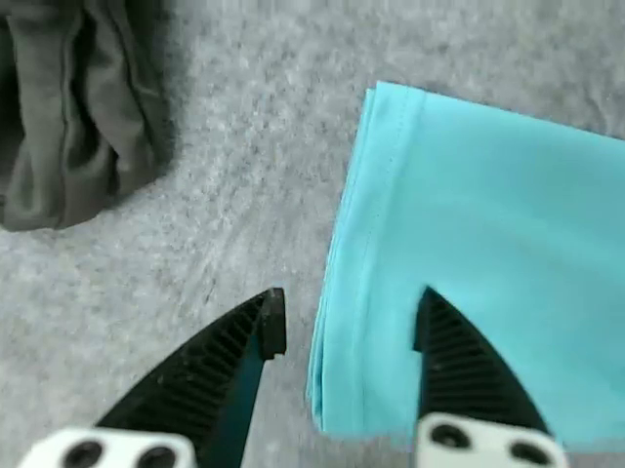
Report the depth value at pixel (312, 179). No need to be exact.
179 mm.
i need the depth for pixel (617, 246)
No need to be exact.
180 mm.
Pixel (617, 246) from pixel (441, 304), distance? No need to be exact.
106 mm.
